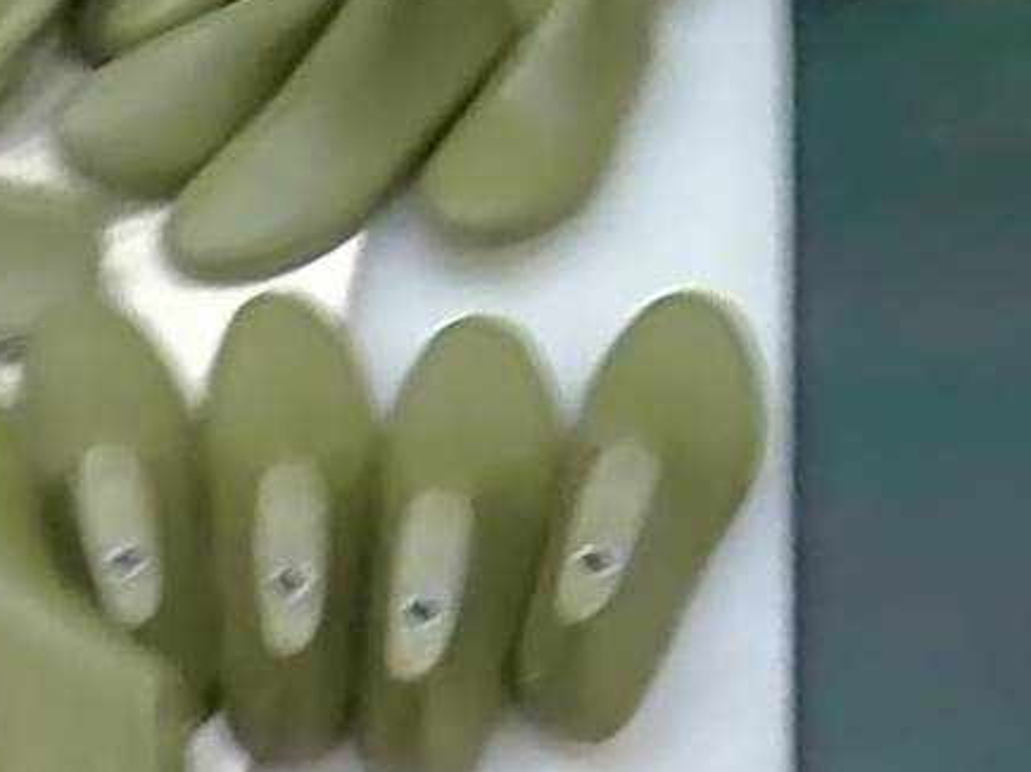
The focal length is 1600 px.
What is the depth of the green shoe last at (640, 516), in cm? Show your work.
Endpoints: (719, 303), (558, 738)
Physical size ≈ 20.4 cm
Apparent size = √((719 - 558)² + (738 - 303)²) = 464 px
Depth = focal length × physical size / apparent size = 1600 × 20.4 / 464 = 70.3 cm
